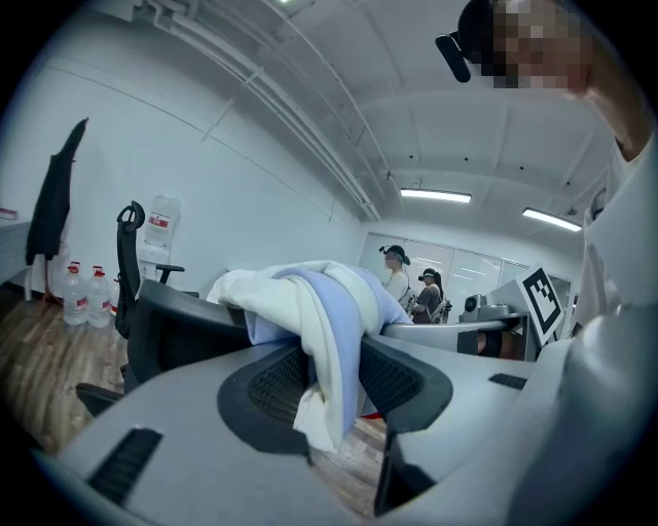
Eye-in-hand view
Q1. Find the distance between the point at 468,185 and the camera. No need to be exact.
A1. Looks like 8 feet.

Q2. Please compare the point at 378,125 and the point at 375,267 and say which is nearer to the camera.
A2. That would be the point at 378,125.

Q3. Let me know the depth of the point at 380,204. No need to be exact.
A3. That's 13 feet.

Q4. Find the distance between the point at 204,182 and the point at 296,137. No need to be exact.
A4. The distance is about 5 feet.

Q5. Hey, which is nearer the camera, the point at 296,137 or the point at 204,182?
A5. It's the point at 204,182.

Q6. is the point at 232,176 further away than 7.3 feet from cam
Reply YES or NO.
A6. NO

